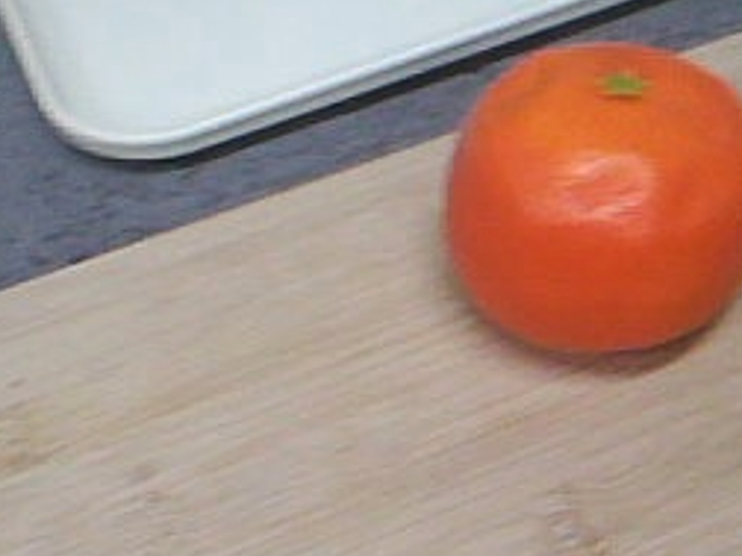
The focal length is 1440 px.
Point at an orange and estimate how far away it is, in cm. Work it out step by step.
Position in the image: (605, 201)
Opposite edges: (605, 45), (605, 351)
Size in pixels = 351 - 45 = 306 px
Real size ~ 6.6 cm
Distance = focal length * real size / size in pixels = 1440 * 6.6 / 306 = 31.1 cm
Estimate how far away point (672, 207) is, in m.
0.29
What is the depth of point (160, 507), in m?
0.30
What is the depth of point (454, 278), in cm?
34.2
